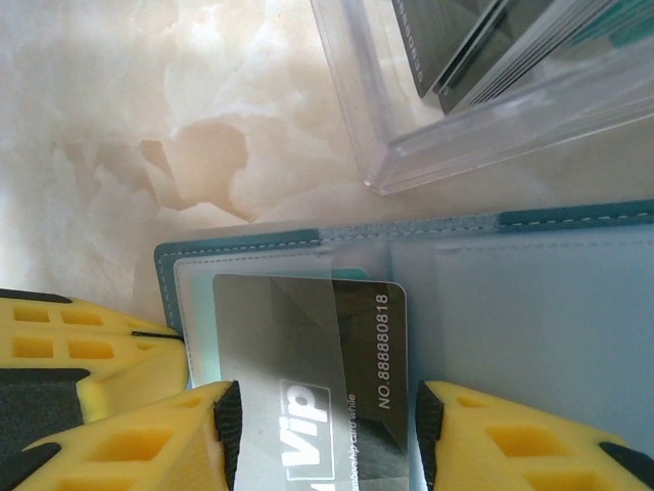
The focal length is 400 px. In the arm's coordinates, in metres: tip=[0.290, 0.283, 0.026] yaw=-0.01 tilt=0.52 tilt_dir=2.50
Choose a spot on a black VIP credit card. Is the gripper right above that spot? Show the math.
Black VIP credit card: at (314, 348)
Where the gripper would land: (340, 389)
Error right in the image ≈ -0.007 m
Error up in the image ≈ 0.010 m
Image right, in the arm's axes = (cos(yaw), sin(yaw)) = (cos(-0.01), sin(-0.01)) = (1.000, -0.010)
Image up, in the arm's axes = (-sin(yaw), cos(yaw)) = (0.010, 1.000)
Move = error right × image right + error up × image up = -0.007 × (1.000, -0.010) + 0.010 × (0.010, 1.000) = (-0.007, 0.010) m
Goal = tip + move = (0.290, 0.283) + (-0.007, 0.010) = (0.283, 0.293) m
Distance to move = √((-0.007)² + 0.010²) = 0.012 m
Lined up (within 0.02 m)? 0.012 < 0.02, so yes
